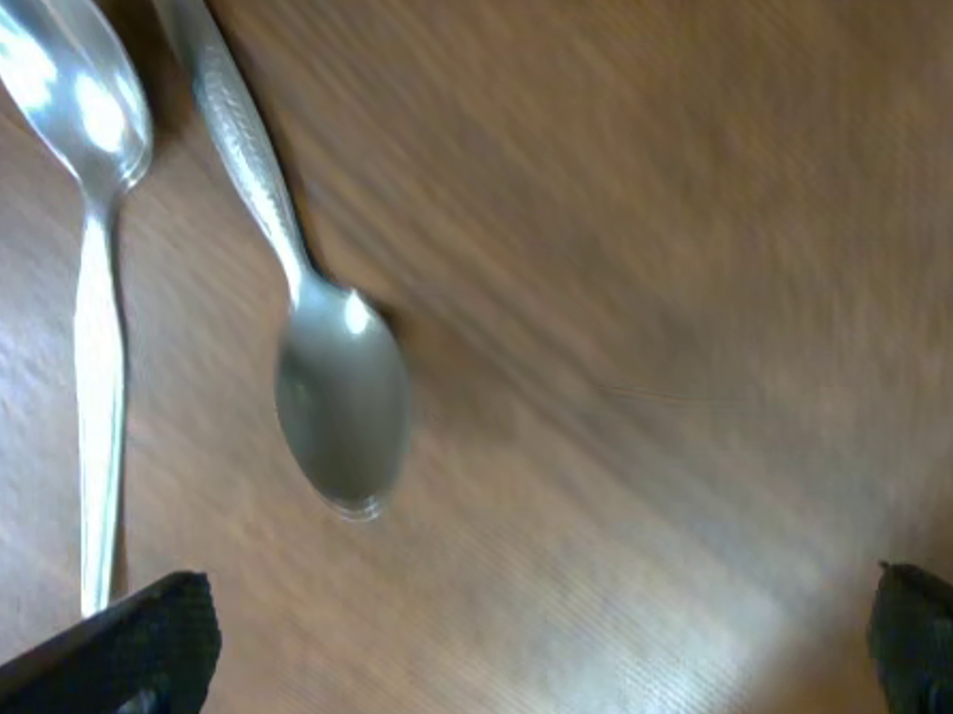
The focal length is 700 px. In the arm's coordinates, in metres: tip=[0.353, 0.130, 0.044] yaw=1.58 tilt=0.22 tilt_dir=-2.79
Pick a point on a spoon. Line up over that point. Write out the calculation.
Spoon: at (60, 58)
Going straight down, the gripper lands at: (563, 457)
Offset right in the picture ≈ -0.091 m
Offset up in the picture ≈ 0.078 m
Picture right, in the arm's axes = (cos(yaw), sin(yaw)) = (cos(1.58), sin(1.58)) = (-0.009, 1.000)
Picture up, in the arm's axes = (-sin(yaw), cos(yaw)) = (-1.000, -0.009)
Move = offset right × picture right + offset up × picture up = -0.091 × (-0.009, 1.000) + 0.078 × (-1.000, -0.009) = (-0.077, -0.092) m
Goal = tip + move = (0.353, 0.130) + (-0.077, -0.092) = (0.276, 0.038) m
Distance to move = √((-0.077)² + (-0.092)²) = 0.120 m
Lined up to begin with (within 0.02 m)? 0.120 ≥ 0.02, so no
